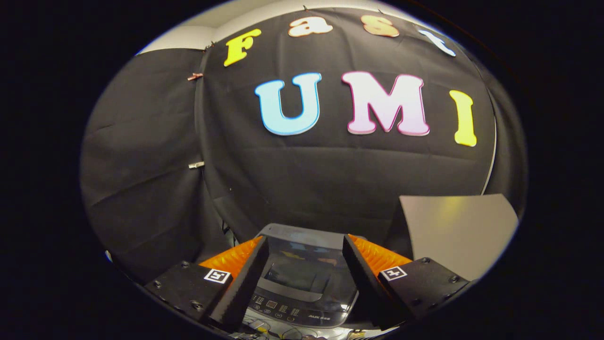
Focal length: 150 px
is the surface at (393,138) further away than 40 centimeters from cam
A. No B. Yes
B
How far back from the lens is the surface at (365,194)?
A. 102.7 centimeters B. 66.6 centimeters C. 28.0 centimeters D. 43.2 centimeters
B
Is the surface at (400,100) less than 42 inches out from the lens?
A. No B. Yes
B
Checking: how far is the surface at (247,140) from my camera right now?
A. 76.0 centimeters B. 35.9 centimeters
A
